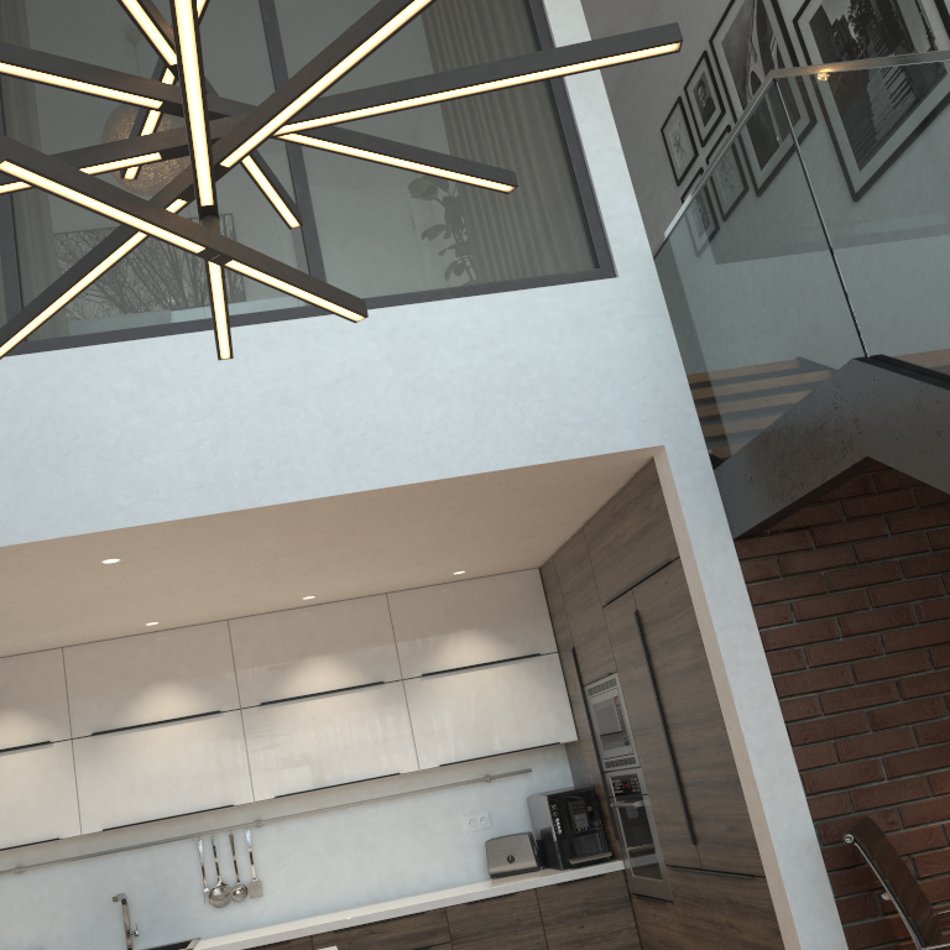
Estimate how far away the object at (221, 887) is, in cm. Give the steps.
Edges: (211, 836), (226, 906)
Real span ≈ 37.2 cm
Span in pixels = sqrt((226 - 211)^2 + (906 - 836)^2) = 72 px
Focal length ≈ 1100 px
Distance from the camera = focal length * real span / span in pixels = 1100 * 37.2 / 72 = 568.3 cm
